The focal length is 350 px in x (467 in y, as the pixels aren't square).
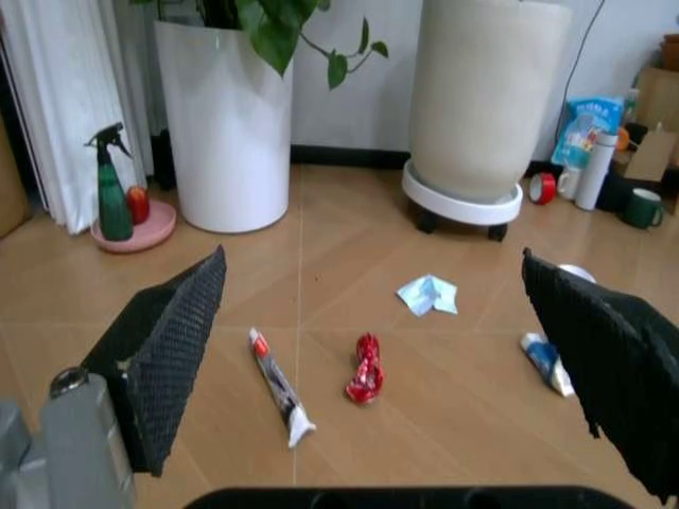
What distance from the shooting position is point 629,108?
4.593 ft

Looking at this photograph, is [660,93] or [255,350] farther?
[660,93]

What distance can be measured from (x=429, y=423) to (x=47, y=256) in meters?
0.98

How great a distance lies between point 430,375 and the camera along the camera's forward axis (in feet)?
2.25

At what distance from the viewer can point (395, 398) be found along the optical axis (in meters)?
0.64

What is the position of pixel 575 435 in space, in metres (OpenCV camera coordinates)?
(0.439, 0.245, 0.611)

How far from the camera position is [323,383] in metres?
0.65

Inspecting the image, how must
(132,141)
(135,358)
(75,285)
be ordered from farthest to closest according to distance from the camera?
(132,141) → (75,285) → (135,358)

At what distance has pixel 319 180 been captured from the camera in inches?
53.44

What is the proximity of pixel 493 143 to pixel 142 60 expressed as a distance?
1138 millimetres

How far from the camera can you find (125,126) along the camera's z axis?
98.5 cm

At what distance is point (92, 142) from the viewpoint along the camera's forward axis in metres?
0.84

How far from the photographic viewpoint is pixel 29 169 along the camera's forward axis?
3.250 feet

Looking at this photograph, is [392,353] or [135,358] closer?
[135,358]

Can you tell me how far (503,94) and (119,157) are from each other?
106.0 centimetres

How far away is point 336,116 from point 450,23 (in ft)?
2.01

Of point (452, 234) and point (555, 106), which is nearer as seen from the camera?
point (452, 234)

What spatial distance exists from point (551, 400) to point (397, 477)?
0.36m

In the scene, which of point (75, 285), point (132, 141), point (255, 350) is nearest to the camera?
point (255, 350)

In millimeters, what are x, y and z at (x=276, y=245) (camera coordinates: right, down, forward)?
(-171, -24, 991)

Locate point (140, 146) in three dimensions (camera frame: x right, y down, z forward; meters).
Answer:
(-0.667, -0.281, 1.158)

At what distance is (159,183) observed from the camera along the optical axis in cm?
120.9

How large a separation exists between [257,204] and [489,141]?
2.218 ft
